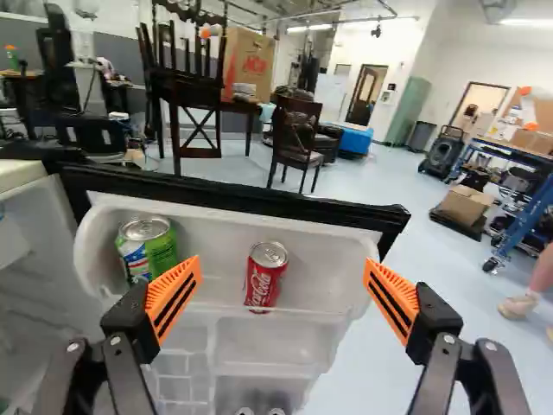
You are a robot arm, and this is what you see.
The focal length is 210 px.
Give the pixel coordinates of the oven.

I can't see the oven here.

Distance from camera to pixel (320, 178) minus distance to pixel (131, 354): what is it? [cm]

Pixel (320, 178) is farther by 270 centimetres.

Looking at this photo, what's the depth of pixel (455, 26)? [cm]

That's 436 centimetres.

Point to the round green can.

(149, 249)

